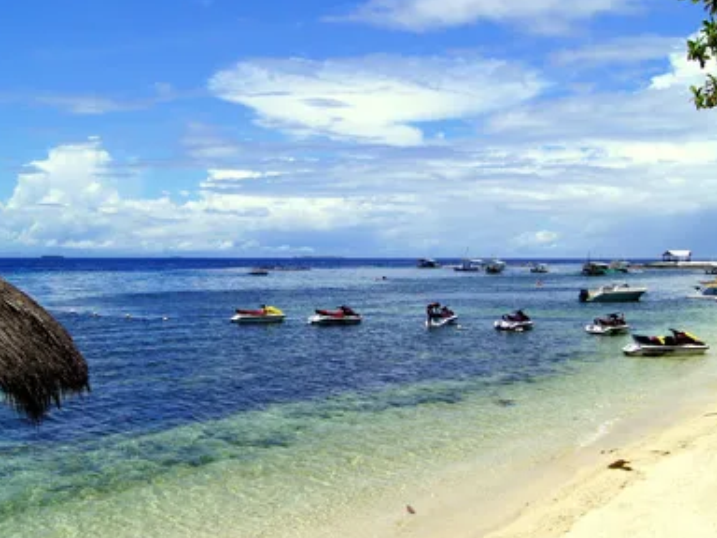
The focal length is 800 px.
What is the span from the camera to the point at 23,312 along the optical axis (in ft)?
18.5

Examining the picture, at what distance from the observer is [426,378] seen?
28880 millimetres

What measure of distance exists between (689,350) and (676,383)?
7.36 meters

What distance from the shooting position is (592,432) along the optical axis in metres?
20.0

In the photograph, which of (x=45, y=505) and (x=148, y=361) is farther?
(x=148, y=361)

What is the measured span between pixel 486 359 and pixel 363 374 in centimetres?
656

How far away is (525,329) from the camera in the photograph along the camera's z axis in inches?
1760

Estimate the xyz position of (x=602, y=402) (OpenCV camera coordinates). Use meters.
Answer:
(7.11, 3.92, 23.98)

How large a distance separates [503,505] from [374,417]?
7942 mm

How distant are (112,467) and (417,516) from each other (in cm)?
669

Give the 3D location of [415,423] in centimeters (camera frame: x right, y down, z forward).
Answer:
(146, 400, 2092)

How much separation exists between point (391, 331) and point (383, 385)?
19766 millimetres

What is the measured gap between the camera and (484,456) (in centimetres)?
1744

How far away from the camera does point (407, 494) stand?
1456 centimetres

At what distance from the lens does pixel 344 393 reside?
25628 millimetres

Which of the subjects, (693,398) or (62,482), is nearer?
(62,482)

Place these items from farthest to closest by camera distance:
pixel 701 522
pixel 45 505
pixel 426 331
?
pixel 426 331 > pixel 45 505 > pixel 701 522

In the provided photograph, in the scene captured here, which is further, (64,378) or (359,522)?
(359,522)

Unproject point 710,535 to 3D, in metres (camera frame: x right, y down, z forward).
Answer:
(4.47, 3.39, 10.50)

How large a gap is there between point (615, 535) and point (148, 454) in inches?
405

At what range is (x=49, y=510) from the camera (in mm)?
13394

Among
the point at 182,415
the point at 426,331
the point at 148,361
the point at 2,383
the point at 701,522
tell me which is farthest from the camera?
the point at 426,331

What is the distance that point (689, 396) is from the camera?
81.2ft
